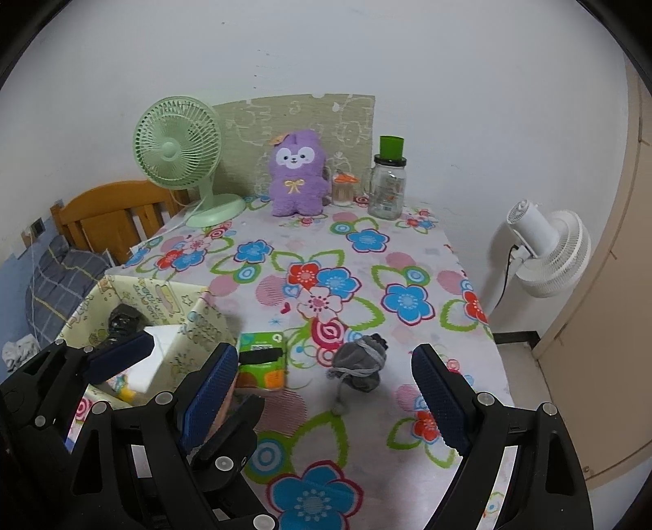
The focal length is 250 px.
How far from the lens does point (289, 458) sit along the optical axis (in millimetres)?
192

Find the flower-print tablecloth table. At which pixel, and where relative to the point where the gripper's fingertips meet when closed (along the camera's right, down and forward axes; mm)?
(367, 428), offset (42, 111, 86)

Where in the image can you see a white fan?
(546, 249)

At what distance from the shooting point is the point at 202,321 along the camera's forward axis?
0.218m

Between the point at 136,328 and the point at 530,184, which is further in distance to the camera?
the point at 530,184

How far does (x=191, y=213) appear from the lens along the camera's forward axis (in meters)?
0.546

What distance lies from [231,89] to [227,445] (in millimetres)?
719

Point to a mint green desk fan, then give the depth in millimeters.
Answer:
(179,151), 389 millimeters

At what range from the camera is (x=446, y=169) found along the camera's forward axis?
58.2 centimetres

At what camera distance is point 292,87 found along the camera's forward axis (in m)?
0.483

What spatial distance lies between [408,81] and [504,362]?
1285mm

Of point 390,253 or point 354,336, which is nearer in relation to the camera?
point 354,336

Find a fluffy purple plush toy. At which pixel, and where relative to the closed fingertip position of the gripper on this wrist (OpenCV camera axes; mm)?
(300, 177), offset (-54, -261, 395)

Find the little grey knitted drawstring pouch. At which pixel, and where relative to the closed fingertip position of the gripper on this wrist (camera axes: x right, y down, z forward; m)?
(361, 361), offset (0.037, 0.047, 0.115)

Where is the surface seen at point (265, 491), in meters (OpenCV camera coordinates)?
(-0.054, 0.193, 0.163)

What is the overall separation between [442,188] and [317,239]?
414mm

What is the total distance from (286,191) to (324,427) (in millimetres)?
472

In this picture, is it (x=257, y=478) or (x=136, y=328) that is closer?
(x=257, y=478)

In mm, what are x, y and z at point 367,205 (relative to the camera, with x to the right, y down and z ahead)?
(110, -188, 611)

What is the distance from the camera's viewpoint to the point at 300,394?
0.247m

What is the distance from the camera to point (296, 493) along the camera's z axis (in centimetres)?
16.4

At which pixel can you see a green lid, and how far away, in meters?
[391, 148], 0.454 meters

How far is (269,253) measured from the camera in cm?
44.8
